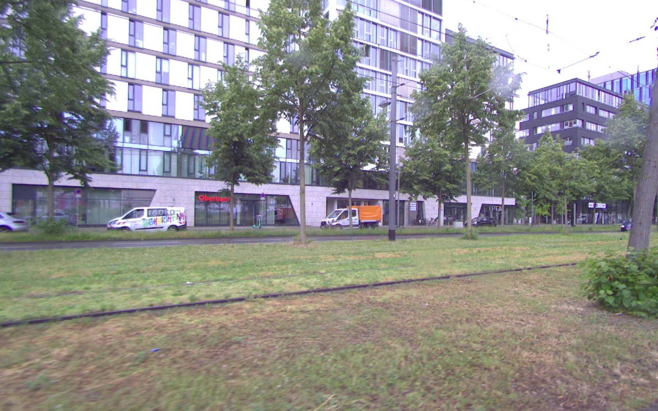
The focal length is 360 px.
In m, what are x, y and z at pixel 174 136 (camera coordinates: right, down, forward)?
(-15.38, -6.58, 36.03)

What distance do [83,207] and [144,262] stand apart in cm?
2913

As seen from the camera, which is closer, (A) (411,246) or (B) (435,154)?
(A) (411,246)

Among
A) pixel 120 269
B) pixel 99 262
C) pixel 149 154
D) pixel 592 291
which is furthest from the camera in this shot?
pixel 149 154

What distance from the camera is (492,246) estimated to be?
1383 centimetres

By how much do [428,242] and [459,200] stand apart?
43.3 meters

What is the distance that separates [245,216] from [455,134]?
3225 centimetres

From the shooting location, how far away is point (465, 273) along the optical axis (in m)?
8.02

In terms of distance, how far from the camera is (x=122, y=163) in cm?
3386

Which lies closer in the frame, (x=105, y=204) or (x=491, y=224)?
(x=105, y=204)

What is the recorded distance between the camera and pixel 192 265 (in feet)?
27.9

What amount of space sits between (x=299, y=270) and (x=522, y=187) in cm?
3762

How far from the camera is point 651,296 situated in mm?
4629

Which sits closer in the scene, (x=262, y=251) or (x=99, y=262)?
(x=99, y=262)

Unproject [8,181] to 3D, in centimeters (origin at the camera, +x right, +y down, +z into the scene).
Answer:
(-2597, -190, 2948)

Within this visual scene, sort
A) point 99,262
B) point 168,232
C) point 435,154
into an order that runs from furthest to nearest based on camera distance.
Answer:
point 435,154 → point 168,232 → point 99,262

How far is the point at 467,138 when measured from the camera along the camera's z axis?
22.1 metres

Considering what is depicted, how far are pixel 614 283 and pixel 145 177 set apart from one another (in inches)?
1442

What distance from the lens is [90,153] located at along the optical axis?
70.4 ft

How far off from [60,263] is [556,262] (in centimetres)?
1310

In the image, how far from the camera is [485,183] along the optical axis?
39.4 meters

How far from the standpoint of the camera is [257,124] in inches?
591

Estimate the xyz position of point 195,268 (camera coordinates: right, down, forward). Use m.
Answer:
(-2.96, 1.35, 8.03)
